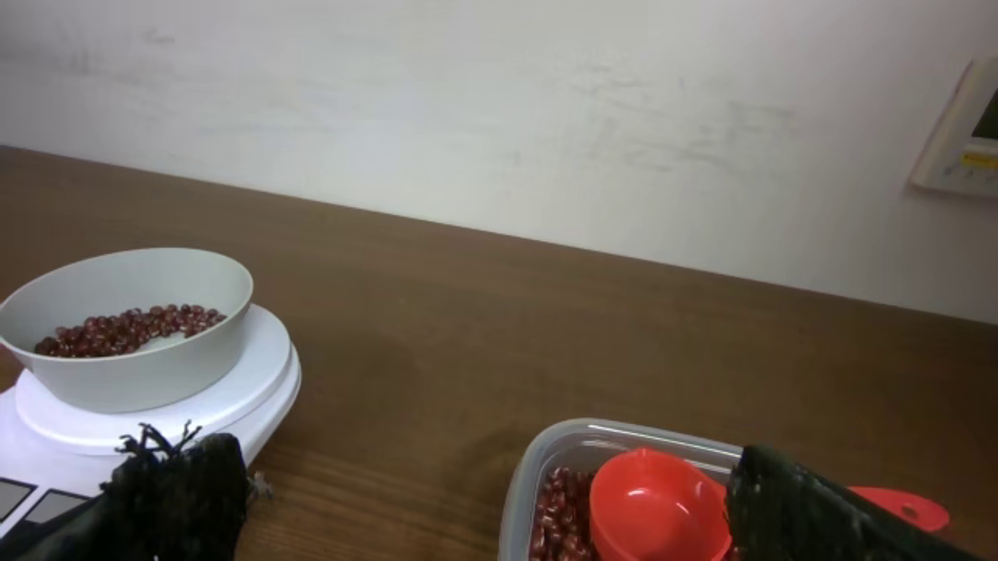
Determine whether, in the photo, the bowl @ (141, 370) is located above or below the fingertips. above
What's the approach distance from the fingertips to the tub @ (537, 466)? about 0.103 meters
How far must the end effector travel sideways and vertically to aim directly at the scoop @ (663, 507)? 0.077 meters right, then 0.120 meters down
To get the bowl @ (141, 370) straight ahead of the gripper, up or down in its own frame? down
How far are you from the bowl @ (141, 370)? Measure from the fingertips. about 0.232 meters
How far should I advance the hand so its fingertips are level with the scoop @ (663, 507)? about 0.096 meters
